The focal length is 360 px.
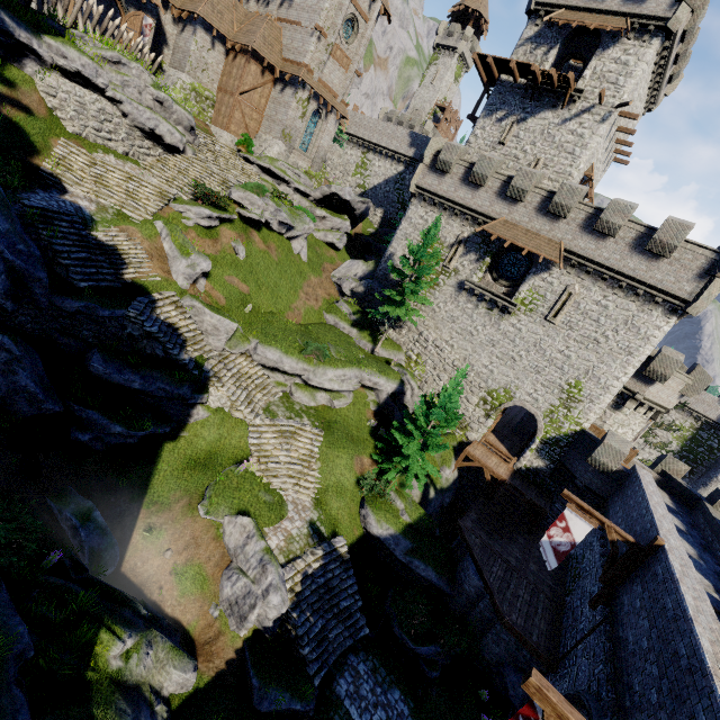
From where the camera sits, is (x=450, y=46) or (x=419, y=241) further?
(x=450, y=46)

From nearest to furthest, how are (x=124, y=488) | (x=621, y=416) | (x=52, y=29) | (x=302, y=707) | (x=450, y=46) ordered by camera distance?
(x=302, y=707) → (x=124, y=488) → (x=52, y=29) → (x=621, y=416) → (x=450, y=46)

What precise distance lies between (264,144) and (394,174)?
58.5 feet

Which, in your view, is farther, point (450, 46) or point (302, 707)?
point (450, 46)

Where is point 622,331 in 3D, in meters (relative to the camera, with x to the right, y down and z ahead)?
(16.14, -1.76, 22.12)

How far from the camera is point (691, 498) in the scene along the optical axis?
22.2m

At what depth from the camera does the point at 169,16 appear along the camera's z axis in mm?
28953

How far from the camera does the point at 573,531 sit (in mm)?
14625

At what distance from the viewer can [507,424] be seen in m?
33.8

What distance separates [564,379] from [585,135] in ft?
61.9

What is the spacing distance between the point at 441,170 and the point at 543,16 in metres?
15.2

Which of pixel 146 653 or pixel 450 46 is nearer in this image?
pixel 146 653

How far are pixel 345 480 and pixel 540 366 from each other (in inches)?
604

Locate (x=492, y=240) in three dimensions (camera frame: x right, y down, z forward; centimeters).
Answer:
(912, -827, 2484)

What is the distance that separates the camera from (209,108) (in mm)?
31703

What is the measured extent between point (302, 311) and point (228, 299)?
642cm

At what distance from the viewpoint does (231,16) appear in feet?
98.7

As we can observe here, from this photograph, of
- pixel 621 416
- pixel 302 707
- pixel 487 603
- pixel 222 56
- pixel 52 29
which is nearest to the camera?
pixel 302 707

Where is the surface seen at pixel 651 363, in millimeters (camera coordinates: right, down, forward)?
(19665, 265, 24250)

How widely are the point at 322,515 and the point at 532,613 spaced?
36.1 ft

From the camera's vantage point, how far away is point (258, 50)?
29.3 m

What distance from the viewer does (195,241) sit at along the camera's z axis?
2017cm

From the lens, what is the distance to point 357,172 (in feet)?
155
